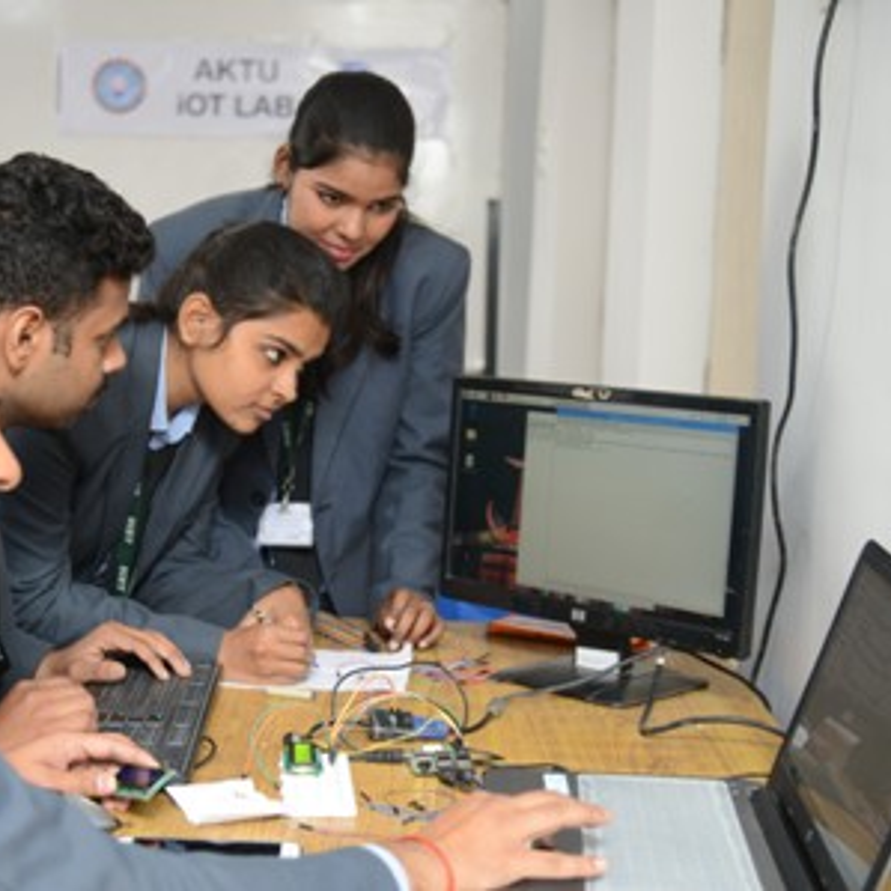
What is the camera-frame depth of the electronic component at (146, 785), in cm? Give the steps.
Edges: (116, 773), (177, 778)
True size parallel to the image plane ≈ 5.2 cm
Size in the image = sqrt((177 - 116)^2 + (778 - 773)^2) = 61 px
Focal length ≈ 1780 px
Distance = focal length * true size / size in the image = 1780 * 5.2 / 61 = 151.7 cm
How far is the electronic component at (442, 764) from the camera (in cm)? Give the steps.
Edges: (407, 758), (478, 773)
True size parallel to the image plane ≈ 6.8 cm
Size in the image = sqrt((478 - 407)^2 + (773 - 758)^2) = 73 px
Distance = focal length * true size / size in the image = 1780 * 6.8 / 73 = 165.8 cm
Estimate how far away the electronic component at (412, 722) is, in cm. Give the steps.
Edges: (361, 725), (448, 725)
True size parallel to the image plane ≈ 8.8 cm
Size in the image = 448 - 361 = 87 px
Distance = focal length * true size / size in the image = 1780 * 8.8 / 87 = 180.0 cm
